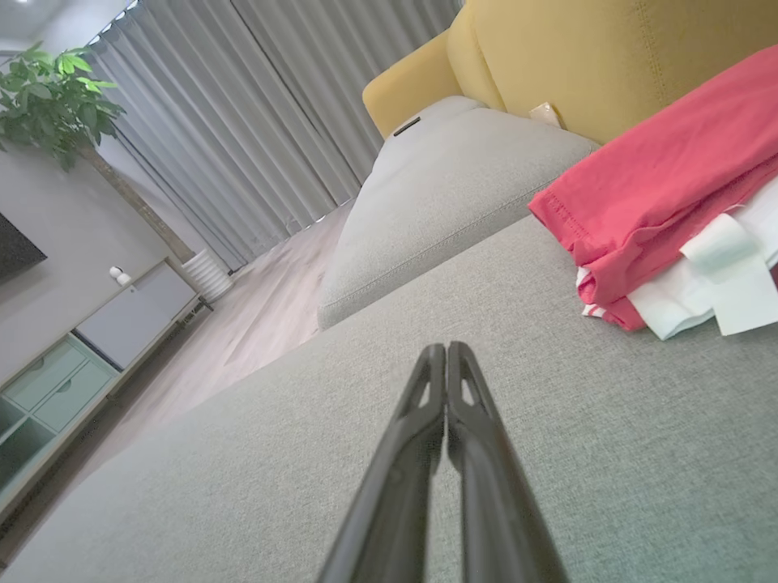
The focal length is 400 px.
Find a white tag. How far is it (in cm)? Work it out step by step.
Position in the image: (720, 252)
Edges: (708, 225), (758, 326)
Size in the image = √((758 - 708)² + (326 - 225)²) = 113 px
True size ≈ 5.1 cm
Depth = focal length · true size / size in the image = 400 · 5.1 / 113 = 18.1 cm
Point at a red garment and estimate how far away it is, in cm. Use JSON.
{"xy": [688, 164], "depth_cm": 21.4}
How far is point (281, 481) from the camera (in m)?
0.261
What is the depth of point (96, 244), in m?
2.762
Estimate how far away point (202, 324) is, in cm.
282.2
